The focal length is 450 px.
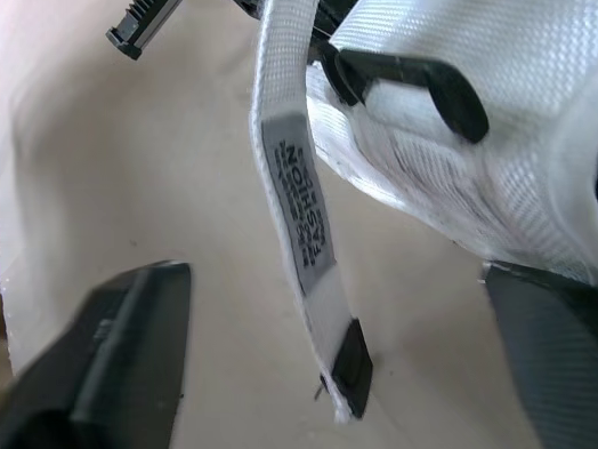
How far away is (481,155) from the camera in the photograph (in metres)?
0.073

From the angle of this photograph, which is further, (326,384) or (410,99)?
(326,384)

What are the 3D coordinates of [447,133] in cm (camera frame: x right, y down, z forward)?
(2.5, -1.5, 7.5)

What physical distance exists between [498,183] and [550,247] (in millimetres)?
14

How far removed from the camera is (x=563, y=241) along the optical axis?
2.80 inches

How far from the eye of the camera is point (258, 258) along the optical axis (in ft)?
0.494

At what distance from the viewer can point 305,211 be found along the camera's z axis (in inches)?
3.63

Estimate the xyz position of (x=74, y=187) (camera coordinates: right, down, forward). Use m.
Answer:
(-0.120, -0.020, 0.236)

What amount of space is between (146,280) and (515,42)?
7.2cm

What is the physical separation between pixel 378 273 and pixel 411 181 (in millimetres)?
37

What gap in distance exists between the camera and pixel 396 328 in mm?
118

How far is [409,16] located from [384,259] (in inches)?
2.51

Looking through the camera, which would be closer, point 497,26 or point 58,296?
point 497,26

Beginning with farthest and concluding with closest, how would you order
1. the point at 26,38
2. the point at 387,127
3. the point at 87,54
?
the point at 26,38 → the point at 87,54 → the point at 387,127

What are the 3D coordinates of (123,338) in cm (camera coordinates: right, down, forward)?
(-2.5, 1.6, 6.3)

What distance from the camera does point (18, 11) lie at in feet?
1.323

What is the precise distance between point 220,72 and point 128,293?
0.160m

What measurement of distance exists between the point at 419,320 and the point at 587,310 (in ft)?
0.168

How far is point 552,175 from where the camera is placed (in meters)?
0.065

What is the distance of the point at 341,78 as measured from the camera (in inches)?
3.55

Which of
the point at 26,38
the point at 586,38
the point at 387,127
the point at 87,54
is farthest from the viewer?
the point at 26,38

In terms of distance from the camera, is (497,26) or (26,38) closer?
(497,26)

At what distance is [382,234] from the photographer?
13.1cm
